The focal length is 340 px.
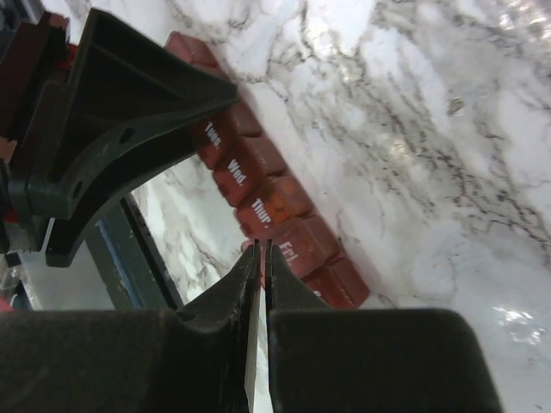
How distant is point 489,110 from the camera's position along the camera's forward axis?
13.3 cm

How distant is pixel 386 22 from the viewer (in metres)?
0.150

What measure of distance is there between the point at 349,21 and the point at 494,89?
0.073 metres

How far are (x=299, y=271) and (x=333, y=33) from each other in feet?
0.402

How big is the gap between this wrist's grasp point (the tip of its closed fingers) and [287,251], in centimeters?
3.7

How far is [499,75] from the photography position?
0.420ft

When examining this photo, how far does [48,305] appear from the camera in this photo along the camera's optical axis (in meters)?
0.652

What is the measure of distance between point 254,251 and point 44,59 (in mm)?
121

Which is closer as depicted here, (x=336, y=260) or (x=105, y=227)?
(x=336, y=260)

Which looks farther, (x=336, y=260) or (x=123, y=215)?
(x=123, y=215)

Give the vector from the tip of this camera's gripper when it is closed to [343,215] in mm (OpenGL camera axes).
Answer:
(42, 16, -37)

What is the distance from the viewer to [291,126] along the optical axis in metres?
0.195

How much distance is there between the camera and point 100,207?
0.570 feet

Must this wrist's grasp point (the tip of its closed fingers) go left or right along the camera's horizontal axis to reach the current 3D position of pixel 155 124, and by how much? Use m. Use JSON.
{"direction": "left", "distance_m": 0.051}

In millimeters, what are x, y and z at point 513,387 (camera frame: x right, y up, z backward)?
(105, -80, -149)

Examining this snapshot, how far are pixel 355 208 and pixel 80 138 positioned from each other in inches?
5.17

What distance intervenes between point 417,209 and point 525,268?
0.048 meters

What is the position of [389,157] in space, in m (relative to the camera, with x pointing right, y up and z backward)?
(0.054, 0.024, -0.163)

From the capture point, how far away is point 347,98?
0.170 m

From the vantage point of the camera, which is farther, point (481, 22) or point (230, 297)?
point (481, 22)

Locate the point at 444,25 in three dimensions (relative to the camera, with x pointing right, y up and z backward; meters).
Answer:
(0.068, 0.075, -0.136)

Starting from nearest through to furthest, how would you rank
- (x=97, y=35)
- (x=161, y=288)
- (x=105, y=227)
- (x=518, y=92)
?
(x=518, y=92) < (x=97, y=35) < (x=161, y=288) < (x=105, y=227)

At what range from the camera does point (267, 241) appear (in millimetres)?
190

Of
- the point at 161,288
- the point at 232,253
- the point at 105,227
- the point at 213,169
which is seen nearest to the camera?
the point at 213,169

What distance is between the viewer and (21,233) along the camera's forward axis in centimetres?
13.5

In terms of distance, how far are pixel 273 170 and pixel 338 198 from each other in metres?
0.039

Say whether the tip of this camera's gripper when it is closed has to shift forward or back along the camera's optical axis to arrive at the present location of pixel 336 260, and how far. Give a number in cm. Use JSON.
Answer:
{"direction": "forward", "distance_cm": 3.4}
